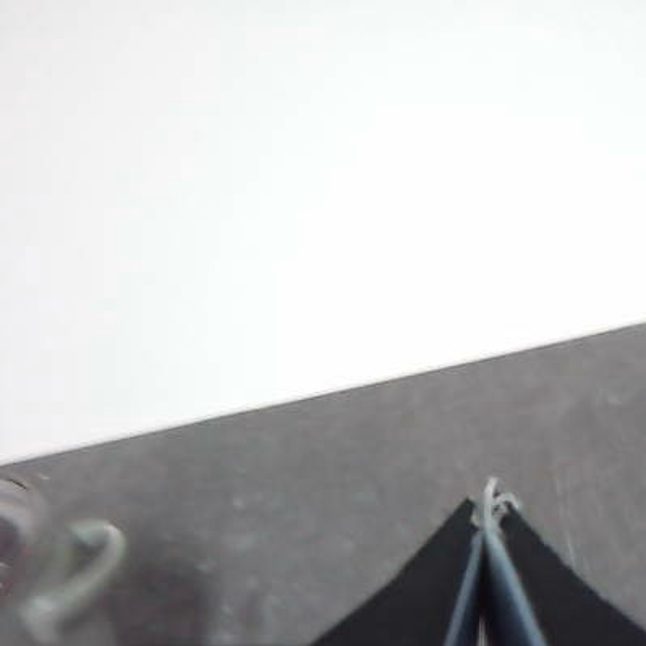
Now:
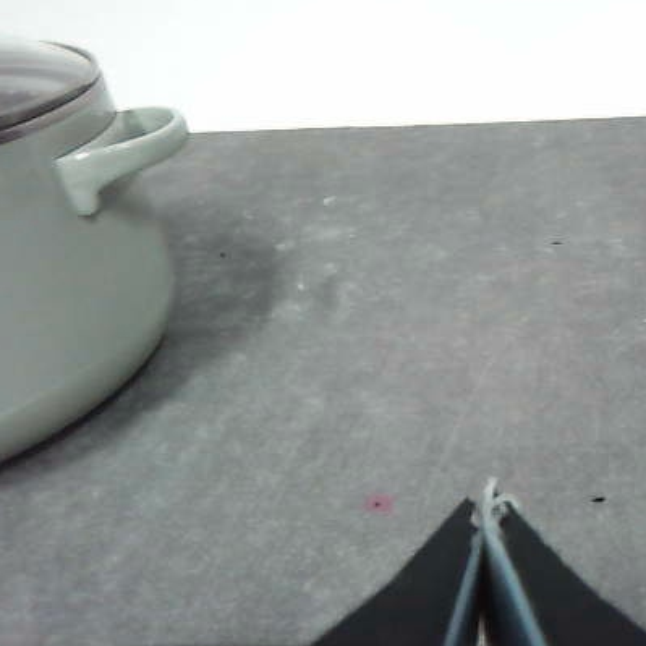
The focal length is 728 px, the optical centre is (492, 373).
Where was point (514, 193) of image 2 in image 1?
[402, 463]
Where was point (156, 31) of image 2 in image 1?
[57, 367]
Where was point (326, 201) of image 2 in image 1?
[236, 504]
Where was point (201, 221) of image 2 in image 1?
[125, 550]
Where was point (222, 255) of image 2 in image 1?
[151, 588]
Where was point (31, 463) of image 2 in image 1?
out of view
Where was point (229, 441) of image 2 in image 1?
out of view
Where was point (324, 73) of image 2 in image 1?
[217, 373]
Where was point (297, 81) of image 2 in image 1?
[193, 384]
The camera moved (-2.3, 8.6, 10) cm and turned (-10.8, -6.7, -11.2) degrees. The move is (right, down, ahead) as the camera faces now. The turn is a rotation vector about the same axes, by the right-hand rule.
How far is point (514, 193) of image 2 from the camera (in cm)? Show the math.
In image 1: (402, 463)
Lens distortion: small
Without the rotation = (402, 463) rotated by (10.8, 6.7, 11.2) degrees = (485, 315)
Parallax in y = 315 - 193 = 122 px
Pixels from centre = 315 - 373 = -58 px
Depth = (focal length · move down - pixels from centre · move ahead) / parallax = (728 · 8.6 - (-58) · 10) / 122 = (6260.8 - (-580)) / 122 = 6840.8 / 122 = 56.1 cm
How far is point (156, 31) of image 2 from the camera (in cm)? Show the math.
In image 1: (57, 367)
Lens distortion: small
Without the rotation = (57, 367) rotated by (10.8, 6.7, 11.2) degrees = (177, 159)
Parallax in y = 159 - 31 = 128 px
Pixels from centre = 159 - 373 = -214 px
Depth = (focal length · move down - pixels from centre · move ahead) / parallax = (728 · 8.6 - (-214) · 10) / 128 = (6260.8 - (-2140)) / 128 = 8400.8 / 128 = 65.6 cm
